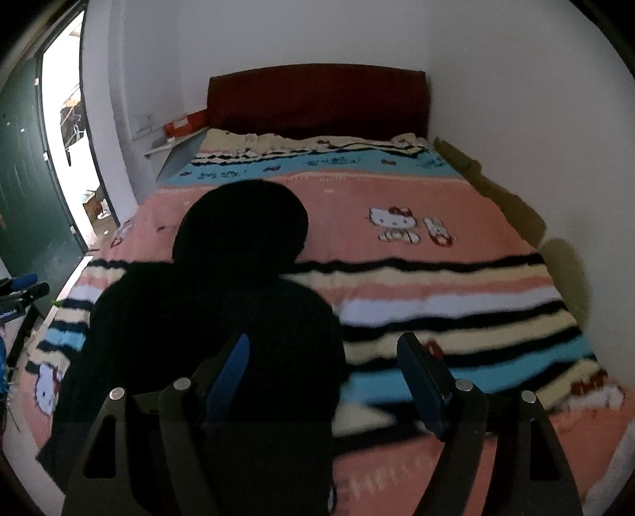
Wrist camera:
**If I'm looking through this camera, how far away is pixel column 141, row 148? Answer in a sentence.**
That's 1.047 m.

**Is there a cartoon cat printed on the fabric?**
Yes, there is.

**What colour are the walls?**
The walls are white.

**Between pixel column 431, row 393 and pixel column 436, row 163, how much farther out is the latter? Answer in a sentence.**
Depth difference is 0.928 m.

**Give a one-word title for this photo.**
Bedroom

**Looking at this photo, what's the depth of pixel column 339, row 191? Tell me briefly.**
0.834 m, roughly.

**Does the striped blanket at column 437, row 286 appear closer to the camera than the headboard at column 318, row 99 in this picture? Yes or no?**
yes

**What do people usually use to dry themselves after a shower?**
A towel

